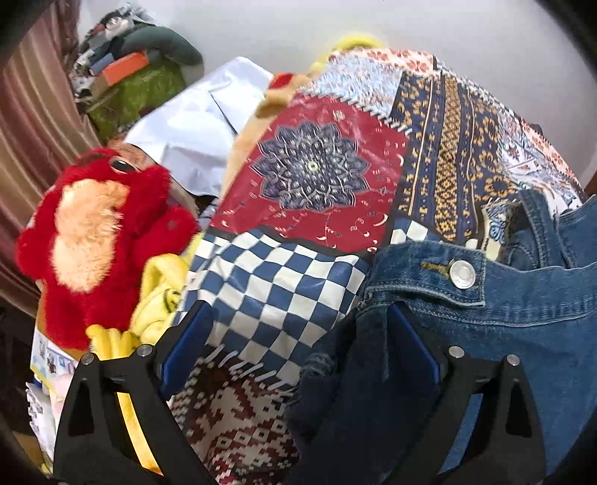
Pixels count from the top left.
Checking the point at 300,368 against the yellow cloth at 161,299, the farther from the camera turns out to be the yellow cloth at 161,299.
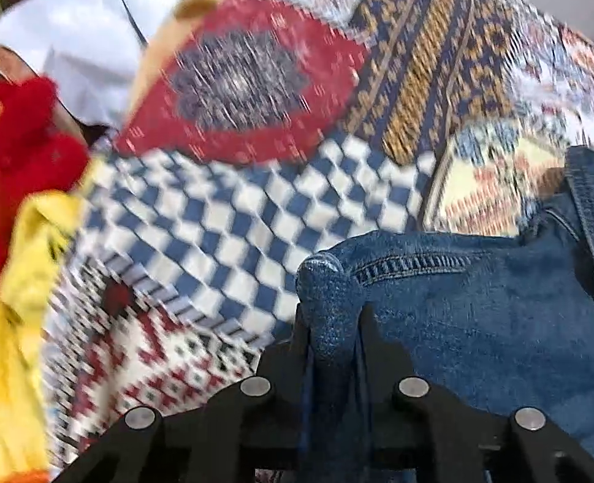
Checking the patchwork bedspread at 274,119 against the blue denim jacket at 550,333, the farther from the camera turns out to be the patchwork bedspread.
